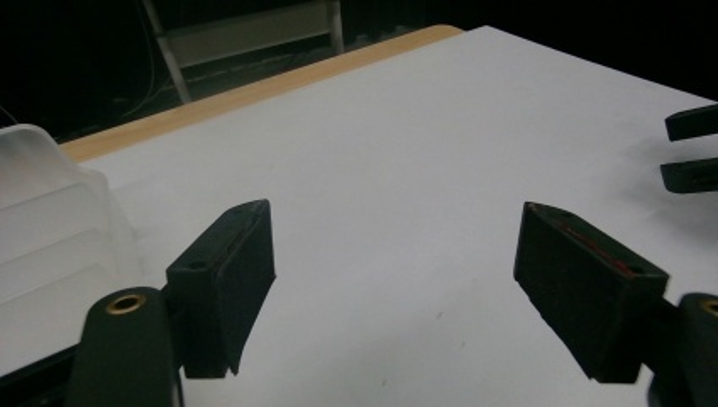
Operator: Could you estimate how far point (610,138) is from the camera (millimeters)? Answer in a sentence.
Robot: Seen from the camera, point (610,138) lies at a depth of 344mm.
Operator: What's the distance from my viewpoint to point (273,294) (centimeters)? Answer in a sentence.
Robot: Measured from the camera, point (273,294) is 24.2cm away.
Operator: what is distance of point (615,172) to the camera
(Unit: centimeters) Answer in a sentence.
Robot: The distance from the camera to point (615,172) is 30.9cm.
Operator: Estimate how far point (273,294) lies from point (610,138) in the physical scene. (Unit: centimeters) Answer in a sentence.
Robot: The segment joining point (610,138) and point (273,294) has a length of 33.3cm.
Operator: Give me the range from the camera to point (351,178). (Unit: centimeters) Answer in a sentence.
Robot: Point (351,178) appears at a camera distance of 32.0cm.
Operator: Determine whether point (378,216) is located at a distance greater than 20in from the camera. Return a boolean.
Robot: False
